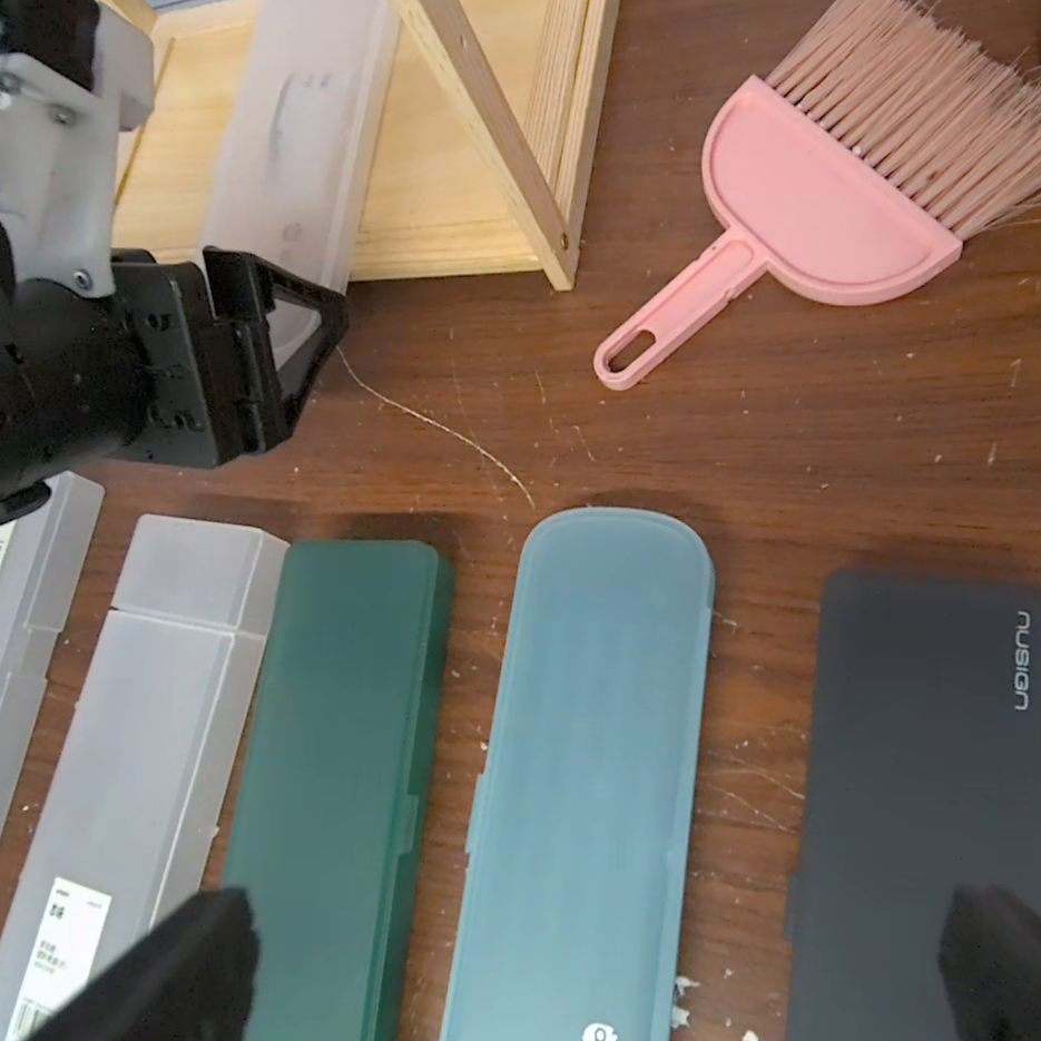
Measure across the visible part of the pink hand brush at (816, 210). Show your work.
Actual size: about 19.4 cm
Edge pixels: (629, 387), (984, 53)
Apparent size = sqrt((984 - 629)^2 + (387 - 53)^2) = 487 px
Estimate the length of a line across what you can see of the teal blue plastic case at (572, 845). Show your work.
Actual size: about 7.7 cm
Edge pixels: (469, 834), (686, 859)
Apparent size = sqrt((686 - 469)^2 + (859 - 834)^2) = 218 px
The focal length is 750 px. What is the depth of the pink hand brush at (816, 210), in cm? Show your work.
Distance from the camera = focal length * actual size / apparent size = 750 * 19.4 / 487 = 29.9 cm
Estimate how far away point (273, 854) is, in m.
0.284
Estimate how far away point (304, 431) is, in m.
0.375
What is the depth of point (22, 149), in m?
0.235
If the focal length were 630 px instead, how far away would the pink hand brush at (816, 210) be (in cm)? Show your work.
Distance from the camera = focal length * actual size / apparent size = 630 * 19.4 / 487 = 25.1 cm
